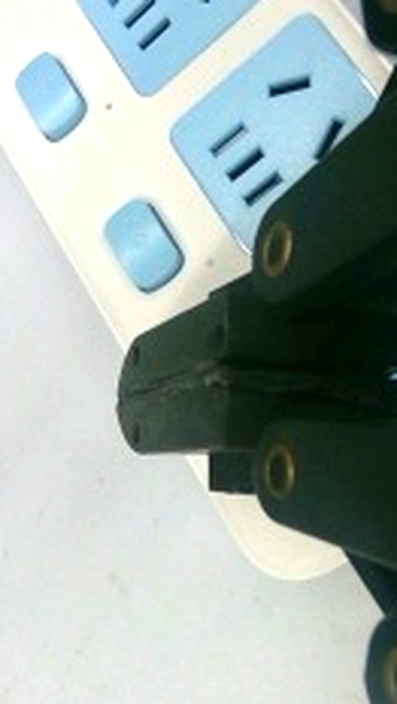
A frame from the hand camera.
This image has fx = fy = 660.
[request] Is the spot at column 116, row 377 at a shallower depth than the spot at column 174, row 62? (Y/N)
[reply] N
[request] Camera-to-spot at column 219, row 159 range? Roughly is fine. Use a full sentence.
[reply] The camera's distance to the spot at column 219, row 159 comes out to 14 cm.
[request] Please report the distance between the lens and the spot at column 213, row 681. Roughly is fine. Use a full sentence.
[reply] Along the camera's viewing axis, the spot at column 213, row 681 is 15 cm out.
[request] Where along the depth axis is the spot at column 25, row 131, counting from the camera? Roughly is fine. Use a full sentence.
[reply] Relative to the camera, the spot at column 25, row 131 sits at a depth of 15 cm.
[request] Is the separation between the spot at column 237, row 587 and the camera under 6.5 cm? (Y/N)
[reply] N
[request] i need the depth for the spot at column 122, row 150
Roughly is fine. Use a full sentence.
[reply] As far as I can tell, the spot at column 122, row 150 is 14 cm from the camera.
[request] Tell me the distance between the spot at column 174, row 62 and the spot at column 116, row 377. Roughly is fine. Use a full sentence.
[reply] The spot at column 174, row 62 and the spot at column 116, row 377 are 7 cm apart.
